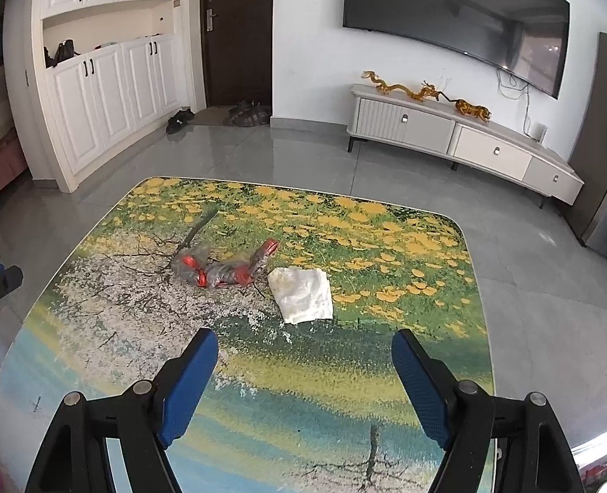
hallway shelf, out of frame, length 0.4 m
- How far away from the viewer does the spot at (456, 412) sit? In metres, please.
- 0.059 meters
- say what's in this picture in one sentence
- A two-fingered gripper is held over a surface printed with a flowery landscape, with a white folded item and some clear and red plastic on it, in a room with a TV.
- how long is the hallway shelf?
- The hallway shelf is 0.4 m long.
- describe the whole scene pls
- Two black gripper fingers with blue pads reach over a surface printed with yellow flowers, blossom and water, where a white cloth-like item lies beside crumpled clear plastic with red parts. Behind it is a grey tiled floor with a low TV cabinet holding a golden dragon-like ornament, and a wall-mounted TV above. White cupboards, a dark door and some shoes are at the back left.
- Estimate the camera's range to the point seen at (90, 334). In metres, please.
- 0.230 meters
